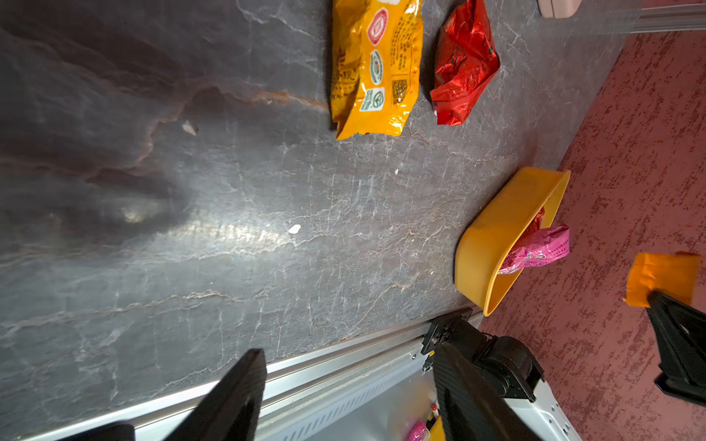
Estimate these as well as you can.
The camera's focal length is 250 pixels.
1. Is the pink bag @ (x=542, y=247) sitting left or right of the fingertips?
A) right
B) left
A
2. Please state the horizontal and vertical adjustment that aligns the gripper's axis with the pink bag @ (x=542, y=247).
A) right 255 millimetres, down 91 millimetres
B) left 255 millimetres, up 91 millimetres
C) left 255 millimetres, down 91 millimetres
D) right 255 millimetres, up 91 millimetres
A
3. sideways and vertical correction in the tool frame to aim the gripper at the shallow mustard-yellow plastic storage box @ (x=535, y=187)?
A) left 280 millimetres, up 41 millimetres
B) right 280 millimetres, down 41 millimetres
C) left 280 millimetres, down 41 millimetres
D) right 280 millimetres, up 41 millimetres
B
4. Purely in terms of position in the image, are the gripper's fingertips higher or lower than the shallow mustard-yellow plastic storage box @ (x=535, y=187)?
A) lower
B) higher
A
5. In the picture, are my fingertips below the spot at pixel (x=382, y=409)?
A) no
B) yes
A
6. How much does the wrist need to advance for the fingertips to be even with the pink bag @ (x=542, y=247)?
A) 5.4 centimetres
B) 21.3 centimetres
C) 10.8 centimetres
B
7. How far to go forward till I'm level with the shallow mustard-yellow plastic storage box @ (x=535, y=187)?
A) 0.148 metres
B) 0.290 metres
B
